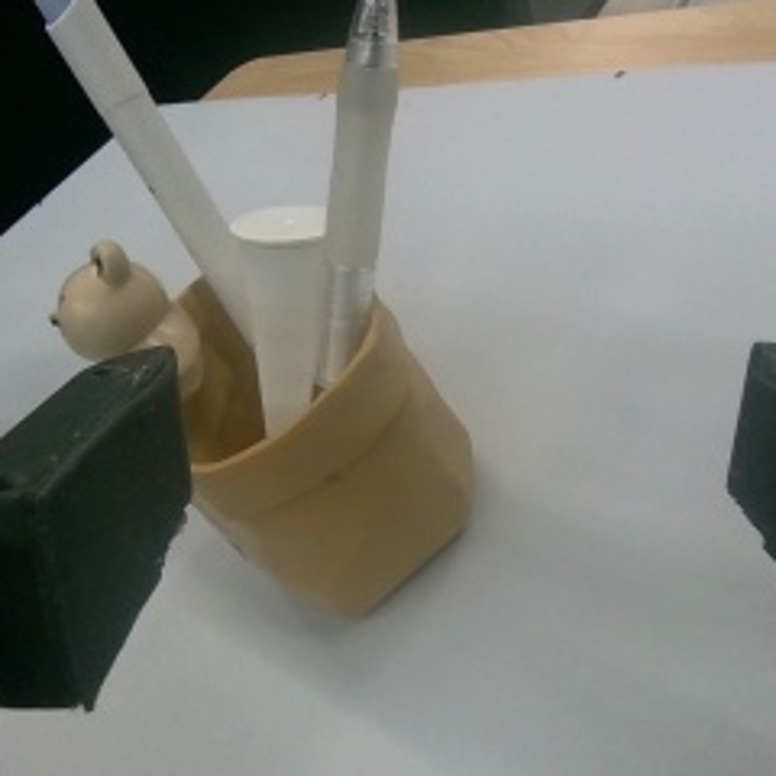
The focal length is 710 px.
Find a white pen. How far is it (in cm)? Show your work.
Location: (366, 105)
Edge pixels: (332, 191), (383, 196)
Size in the image = √((383 − 332)² + (196 − 191)²) = 51 px
Real size ≈ 1.0 cm
Depth = focal length × real size ÷ size in the image = 710 × 1.0 ÷ 51 = 13.9 cm
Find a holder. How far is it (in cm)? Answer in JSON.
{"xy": [337, 499], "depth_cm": 16.0}
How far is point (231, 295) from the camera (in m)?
0.188
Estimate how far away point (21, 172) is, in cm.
98.3
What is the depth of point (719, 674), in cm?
15.5
